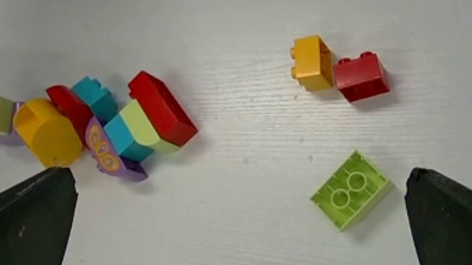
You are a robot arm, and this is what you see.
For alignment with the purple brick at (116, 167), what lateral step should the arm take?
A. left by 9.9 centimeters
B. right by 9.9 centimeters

A

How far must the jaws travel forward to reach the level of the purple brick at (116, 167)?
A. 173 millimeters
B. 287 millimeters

A

